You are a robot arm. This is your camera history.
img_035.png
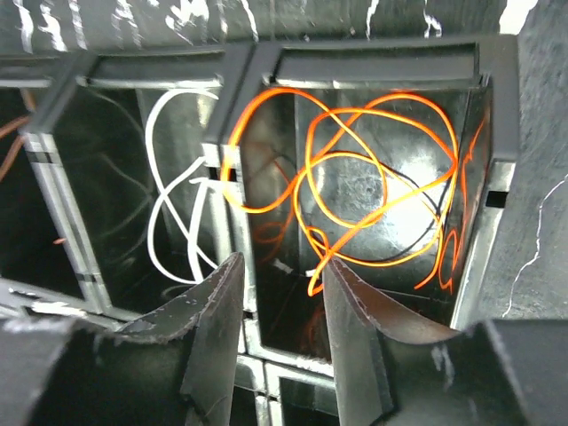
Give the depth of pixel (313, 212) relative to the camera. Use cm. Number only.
24.7
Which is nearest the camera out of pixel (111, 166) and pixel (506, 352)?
pixel (506, 352)
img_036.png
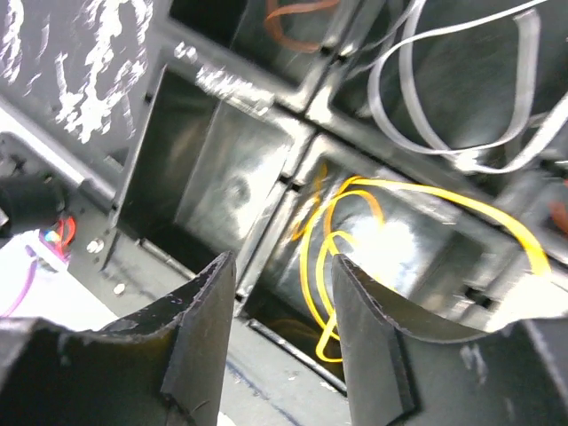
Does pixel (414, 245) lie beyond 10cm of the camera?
Yes
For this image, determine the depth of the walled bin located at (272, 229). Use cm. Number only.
21.9
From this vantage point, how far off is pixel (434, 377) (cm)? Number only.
5.2
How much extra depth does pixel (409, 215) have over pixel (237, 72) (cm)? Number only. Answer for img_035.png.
5.0
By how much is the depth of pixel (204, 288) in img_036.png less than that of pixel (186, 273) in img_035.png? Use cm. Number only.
18.6
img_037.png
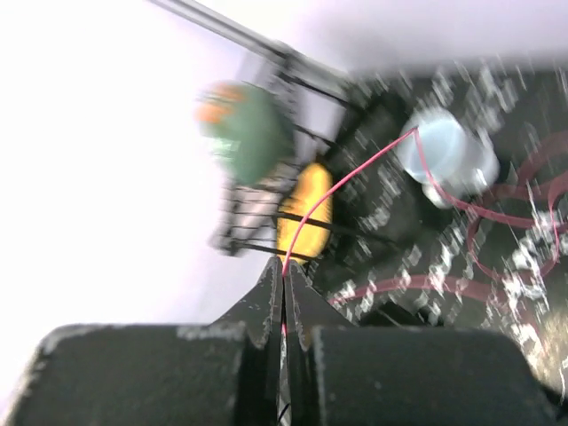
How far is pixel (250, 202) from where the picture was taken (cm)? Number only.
55.5
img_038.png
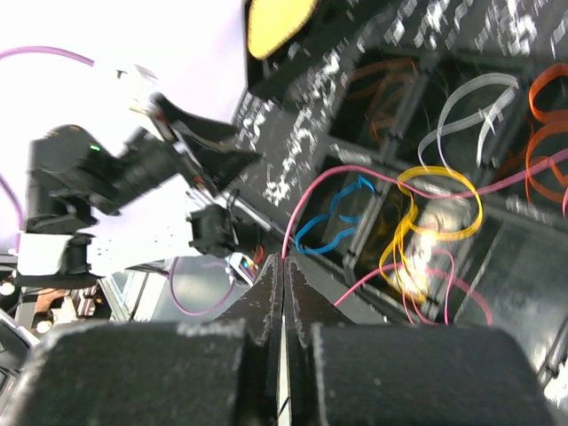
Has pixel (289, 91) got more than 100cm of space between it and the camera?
No
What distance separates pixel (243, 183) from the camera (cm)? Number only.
77.9
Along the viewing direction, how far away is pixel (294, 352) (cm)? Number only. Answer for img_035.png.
21.1
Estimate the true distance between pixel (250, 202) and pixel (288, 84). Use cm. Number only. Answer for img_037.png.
18.6
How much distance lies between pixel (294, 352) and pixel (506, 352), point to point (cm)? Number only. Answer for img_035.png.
19.3
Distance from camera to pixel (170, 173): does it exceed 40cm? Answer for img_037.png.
Yes
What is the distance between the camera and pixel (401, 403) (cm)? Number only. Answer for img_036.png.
6.4
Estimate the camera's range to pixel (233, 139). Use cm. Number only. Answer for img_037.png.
43.6
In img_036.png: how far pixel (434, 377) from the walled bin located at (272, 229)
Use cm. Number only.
17.1
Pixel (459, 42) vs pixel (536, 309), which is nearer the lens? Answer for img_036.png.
pixel (536, 309)
